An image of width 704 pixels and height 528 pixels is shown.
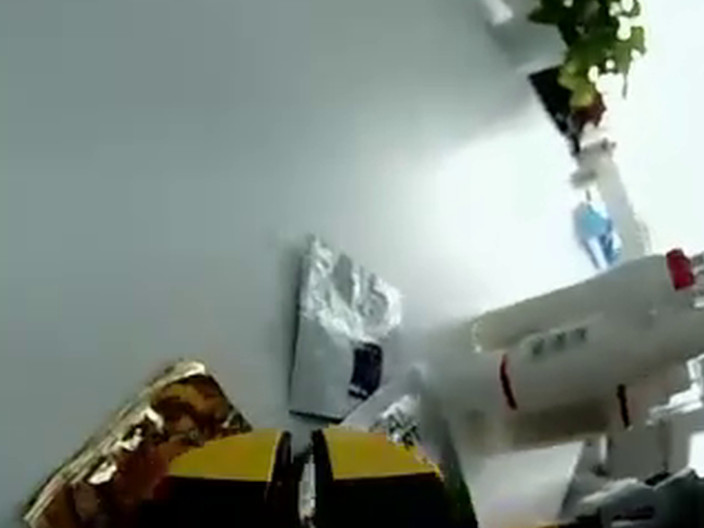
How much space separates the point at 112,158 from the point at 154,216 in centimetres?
2.1

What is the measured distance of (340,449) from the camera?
0.096 meters

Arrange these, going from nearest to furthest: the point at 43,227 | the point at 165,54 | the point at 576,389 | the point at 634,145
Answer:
the point at 43,227
the point at 165,54
the point at 576,389
the point at 634,145

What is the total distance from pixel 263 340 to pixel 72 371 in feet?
0.203

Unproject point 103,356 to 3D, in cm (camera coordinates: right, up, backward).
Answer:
(-5.9, -2.3, -10.0)

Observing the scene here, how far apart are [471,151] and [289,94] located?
0.737 ft

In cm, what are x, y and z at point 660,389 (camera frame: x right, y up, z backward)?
(14.3, -5.9, -17.7)

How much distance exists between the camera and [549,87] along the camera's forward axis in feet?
3.485

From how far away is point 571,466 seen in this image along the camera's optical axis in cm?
37.8

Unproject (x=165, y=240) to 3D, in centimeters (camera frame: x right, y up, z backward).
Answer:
(-5.2, 0.6, -12.4)

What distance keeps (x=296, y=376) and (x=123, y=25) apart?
0.433ft

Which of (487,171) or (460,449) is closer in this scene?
(460,449)

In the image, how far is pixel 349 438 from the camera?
102mm

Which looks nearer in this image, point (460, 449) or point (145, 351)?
point (145, 351)

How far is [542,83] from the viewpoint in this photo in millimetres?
1062

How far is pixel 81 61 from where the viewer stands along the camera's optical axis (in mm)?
114

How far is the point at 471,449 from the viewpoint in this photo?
0.750 feet

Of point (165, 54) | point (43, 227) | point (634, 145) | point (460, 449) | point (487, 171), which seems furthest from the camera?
point (634, 145)

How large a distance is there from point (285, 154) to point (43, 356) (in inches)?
4.75

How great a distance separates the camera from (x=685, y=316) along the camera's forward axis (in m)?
0.154

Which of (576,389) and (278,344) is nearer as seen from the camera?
(278,344)

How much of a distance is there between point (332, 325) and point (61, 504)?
11.0 cm

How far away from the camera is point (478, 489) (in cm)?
22.4
